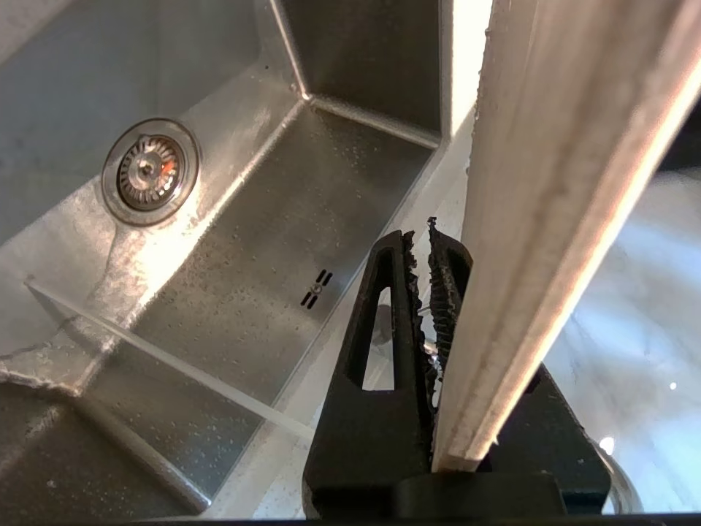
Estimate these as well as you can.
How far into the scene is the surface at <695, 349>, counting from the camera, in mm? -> around 540 mm
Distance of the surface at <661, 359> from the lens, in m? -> around 0.543 m
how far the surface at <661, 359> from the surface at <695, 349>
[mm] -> around 43 mm
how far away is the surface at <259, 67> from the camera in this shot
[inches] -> around 21.9 in
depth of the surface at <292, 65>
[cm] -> around 59.7 cm
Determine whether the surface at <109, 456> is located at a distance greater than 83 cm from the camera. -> no
